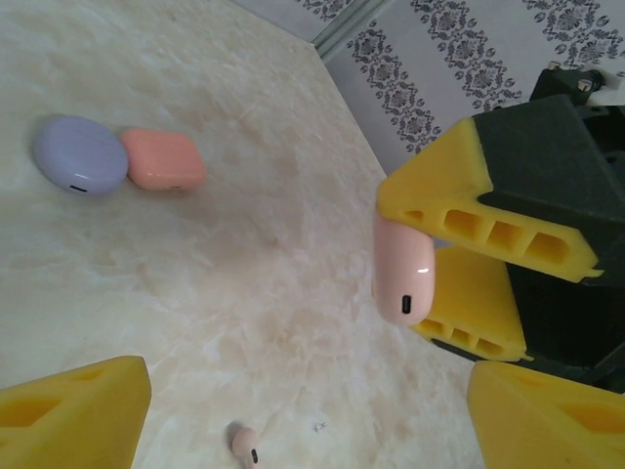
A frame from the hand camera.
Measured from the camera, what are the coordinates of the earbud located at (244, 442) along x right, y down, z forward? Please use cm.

(-3.5, 11.7, 21.9)

